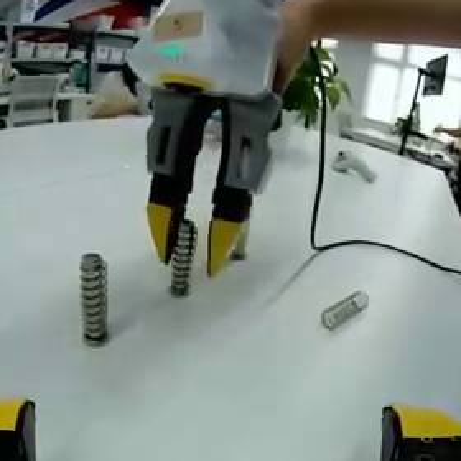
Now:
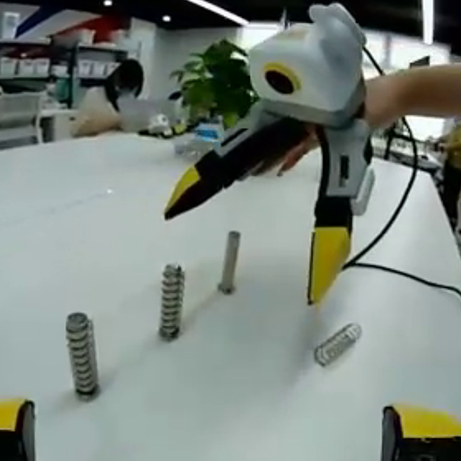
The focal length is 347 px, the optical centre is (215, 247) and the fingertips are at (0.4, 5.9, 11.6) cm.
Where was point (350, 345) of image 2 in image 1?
[357, 312]
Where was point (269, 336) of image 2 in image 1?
[277, 303]
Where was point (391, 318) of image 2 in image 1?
[399, 296]
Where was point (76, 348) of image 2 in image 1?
[88, 288]
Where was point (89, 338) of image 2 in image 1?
[102, 279]
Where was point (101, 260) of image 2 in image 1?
[114, 224]
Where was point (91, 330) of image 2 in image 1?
[104, 271]
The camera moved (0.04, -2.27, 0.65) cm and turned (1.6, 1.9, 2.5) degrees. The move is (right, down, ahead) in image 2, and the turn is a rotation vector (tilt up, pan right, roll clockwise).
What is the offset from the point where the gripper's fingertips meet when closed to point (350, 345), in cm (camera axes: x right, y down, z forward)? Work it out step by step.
Match in image 1: (357, 312)
Lens distortion: too large to triangulate
Depth ≈ 25.8 cm
Right of the camera ≈ 11.0 cm
Down from the camera ≈ 7.9 cm
From the fingertips = (right, down, depth) - fingertips = (11.0, 7.9, 25.8) - (0.4, 5.9, 11.6) = (10.6, 2.0, 14.2) cm
Between the fingers? no
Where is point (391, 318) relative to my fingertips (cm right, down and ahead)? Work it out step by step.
Match in image 1: (399, 296)
Lens distortion: too large to triangulate
Depth ≈ 30.4 cm
Right of the camera ≈ 17.2 cm
Down from the camera ≈ 6.9 cm
From the fingertips = (right, down, depth) - fingertips = (17.2, 6.9, 30.4) - (0.4, 5.9, 11.6) = (16.8, 1.0, 18.8) cm
Between the fingers? no
